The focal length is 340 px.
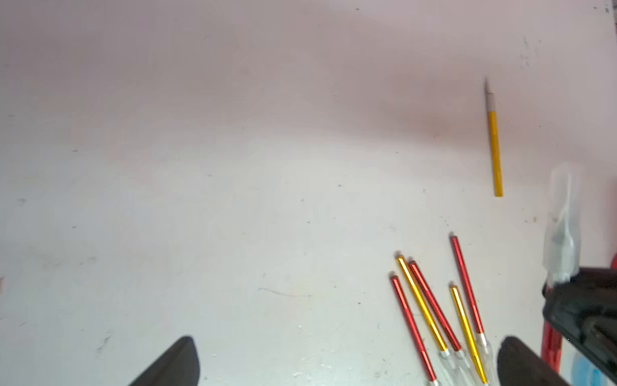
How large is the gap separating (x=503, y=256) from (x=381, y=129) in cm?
20.2

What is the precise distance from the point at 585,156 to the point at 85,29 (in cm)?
60.2

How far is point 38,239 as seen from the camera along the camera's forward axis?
20.4cm

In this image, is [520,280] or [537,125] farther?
[537,125]

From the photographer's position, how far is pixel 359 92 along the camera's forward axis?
0.30m

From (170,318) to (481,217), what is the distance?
12.04 inches

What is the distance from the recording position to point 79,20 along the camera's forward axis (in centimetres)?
21.7

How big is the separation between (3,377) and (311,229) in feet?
0.60

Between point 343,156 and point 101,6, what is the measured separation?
191 mm

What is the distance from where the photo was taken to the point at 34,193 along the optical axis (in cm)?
20.4

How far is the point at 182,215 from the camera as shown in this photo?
233 millimetres

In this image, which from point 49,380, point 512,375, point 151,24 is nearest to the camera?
point 512,375

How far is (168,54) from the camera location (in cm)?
23.6

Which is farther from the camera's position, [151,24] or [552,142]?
[552,142]

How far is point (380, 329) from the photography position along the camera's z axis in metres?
0.29

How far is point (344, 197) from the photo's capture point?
0.933ft

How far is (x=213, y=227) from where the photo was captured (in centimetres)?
24.1

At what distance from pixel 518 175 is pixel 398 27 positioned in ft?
0.73

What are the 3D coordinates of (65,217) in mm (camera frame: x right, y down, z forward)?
(-136, 12, 210)

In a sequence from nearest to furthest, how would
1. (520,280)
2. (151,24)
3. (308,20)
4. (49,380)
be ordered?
(49,380) → (151,24) → (308,20) → (520,280)

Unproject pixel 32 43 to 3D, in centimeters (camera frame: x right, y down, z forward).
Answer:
(-15.7, -8.1, 20.8)

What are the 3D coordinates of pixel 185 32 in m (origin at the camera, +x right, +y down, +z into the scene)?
(-0.085, -0.106, 0.241)

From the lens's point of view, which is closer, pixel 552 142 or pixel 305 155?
pixel 305 155
